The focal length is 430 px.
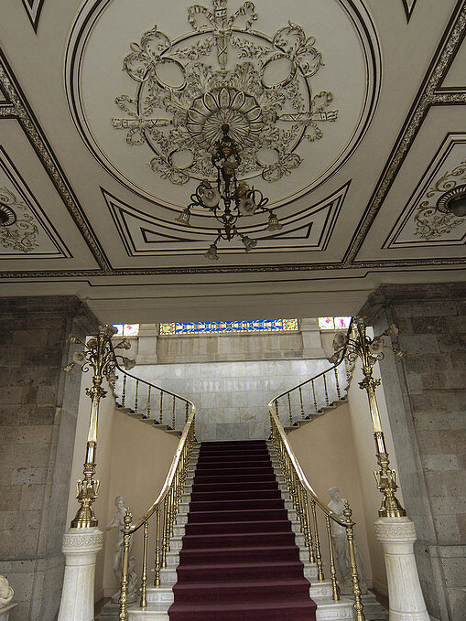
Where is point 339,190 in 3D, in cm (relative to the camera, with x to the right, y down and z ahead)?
(108, -119, 442)

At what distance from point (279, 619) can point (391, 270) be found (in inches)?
167

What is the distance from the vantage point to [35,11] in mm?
2833

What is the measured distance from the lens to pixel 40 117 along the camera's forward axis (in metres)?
3.58

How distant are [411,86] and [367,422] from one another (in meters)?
5.13

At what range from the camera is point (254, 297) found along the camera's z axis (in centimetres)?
619

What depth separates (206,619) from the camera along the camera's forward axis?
346 cm

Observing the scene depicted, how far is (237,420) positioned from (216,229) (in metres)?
6.65

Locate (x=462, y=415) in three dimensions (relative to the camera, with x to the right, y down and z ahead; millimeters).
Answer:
(2874, 1335, 5230)

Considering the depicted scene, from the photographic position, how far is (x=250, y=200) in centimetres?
335

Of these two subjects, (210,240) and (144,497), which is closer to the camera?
(210,240)

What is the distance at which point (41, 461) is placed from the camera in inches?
201

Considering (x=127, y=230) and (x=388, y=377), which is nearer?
(x=127, y=230)

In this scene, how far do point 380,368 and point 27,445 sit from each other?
15.7 ft

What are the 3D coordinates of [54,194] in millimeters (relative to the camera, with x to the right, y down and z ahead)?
(-1755, -1122, 4348)

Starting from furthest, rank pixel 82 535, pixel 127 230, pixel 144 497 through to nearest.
pixel 144 497, pixel 127 230, pixel 82 535

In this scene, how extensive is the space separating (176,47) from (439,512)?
5249 mm

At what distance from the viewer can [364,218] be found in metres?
4.81

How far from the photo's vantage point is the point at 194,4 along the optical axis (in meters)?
2.90

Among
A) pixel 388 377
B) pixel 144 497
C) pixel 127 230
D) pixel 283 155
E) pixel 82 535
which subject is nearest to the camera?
pixel 82 535

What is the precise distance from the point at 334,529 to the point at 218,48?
553 cm

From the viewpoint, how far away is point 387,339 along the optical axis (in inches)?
228

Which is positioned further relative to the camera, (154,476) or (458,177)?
(154,476)
